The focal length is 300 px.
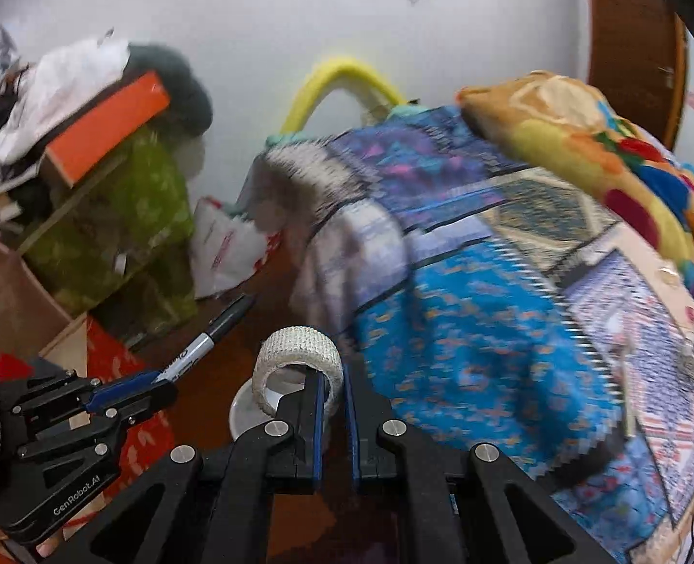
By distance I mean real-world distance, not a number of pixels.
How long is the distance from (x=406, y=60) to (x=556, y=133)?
91.6cm

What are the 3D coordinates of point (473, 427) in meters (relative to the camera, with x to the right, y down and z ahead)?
(0.123, 0.137, 0.243)

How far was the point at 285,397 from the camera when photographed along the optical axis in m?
0.093

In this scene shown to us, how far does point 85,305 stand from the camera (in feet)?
1.768

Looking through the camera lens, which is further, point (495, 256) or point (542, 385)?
point (495, 256)

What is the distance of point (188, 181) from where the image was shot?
932mm

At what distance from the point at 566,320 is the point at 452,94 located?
4.832ft

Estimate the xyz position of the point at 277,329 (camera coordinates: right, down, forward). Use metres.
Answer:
(-0.200, 0.135, 0.830)

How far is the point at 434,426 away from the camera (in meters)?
0.261

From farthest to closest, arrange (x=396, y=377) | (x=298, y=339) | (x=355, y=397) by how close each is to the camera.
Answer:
(x=396, y=377), (x=298, y=339), (x=355, y=397)

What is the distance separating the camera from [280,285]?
93.4 centimetres

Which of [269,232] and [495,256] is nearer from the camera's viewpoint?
[495,256]

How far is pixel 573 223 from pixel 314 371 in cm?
41.1

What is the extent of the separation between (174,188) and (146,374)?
57.4 cm

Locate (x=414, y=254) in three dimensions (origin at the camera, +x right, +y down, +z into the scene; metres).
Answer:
(0.072, -0.029, 0.312)

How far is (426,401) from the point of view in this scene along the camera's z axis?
0.273 meters

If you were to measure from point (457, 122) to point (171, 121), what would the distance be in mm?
771

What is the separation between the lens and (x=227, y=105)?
2.737 feet

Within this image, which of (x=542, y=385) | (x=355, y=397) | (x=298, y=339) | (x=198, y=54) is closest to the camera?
(x=355, y=397)

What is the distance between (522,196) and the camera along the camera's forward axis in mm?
370

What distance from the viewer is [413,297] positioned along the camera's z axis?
0.979 ft

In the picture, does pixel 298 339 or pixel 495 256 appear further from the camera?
pixel 495 256

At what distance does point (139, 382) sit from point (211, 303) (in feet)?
2.741
